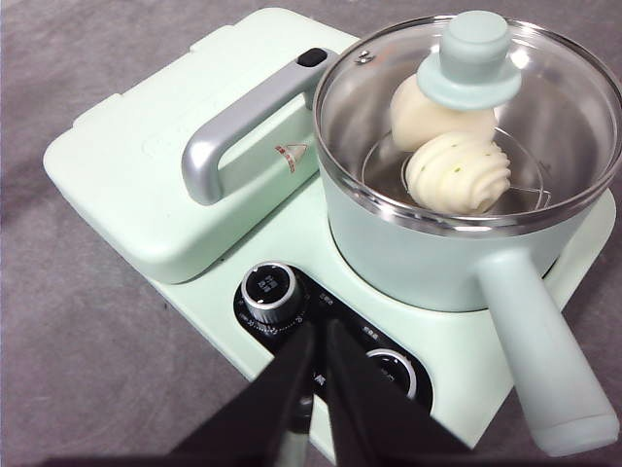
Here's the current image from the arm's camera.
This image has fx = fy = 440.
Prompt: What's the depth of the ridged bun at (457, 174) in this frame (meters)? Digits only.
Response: 0.239

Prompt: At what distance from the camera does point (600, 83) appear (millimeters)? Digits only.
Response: 233

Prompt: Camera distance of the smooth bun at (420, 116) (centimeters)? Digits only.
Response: 26.8

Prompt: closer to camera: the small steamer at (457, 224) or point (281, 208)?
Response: small steamer at (457, 224)

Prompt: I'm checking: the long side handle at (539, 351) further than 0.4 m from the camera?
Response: no

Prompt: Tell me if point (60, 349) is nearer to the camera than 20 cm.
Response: no

